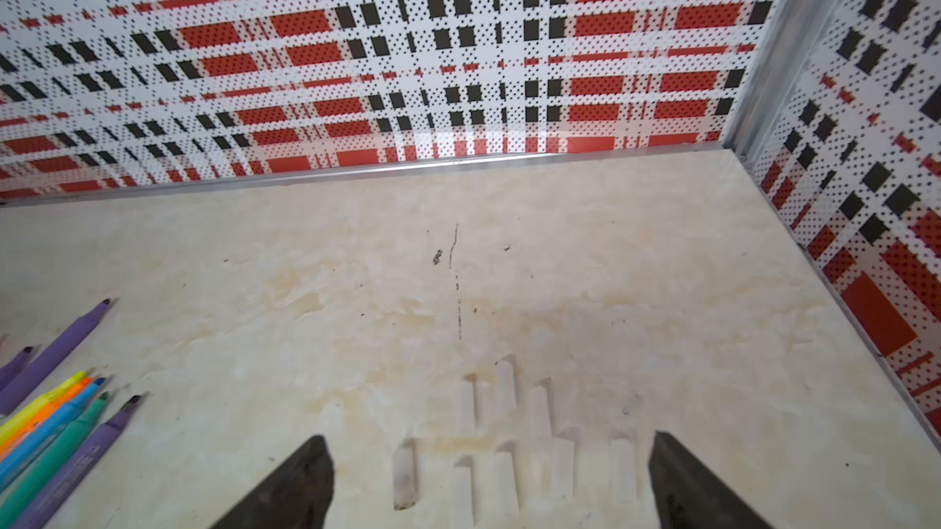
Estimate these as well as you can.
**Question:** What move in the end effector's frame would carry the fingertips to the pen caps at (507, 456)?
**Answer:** 0.011 meters right / 0.159 meters down / 0.117 meters forward

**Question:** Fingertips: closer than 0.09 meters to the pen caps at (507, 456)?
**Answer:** no

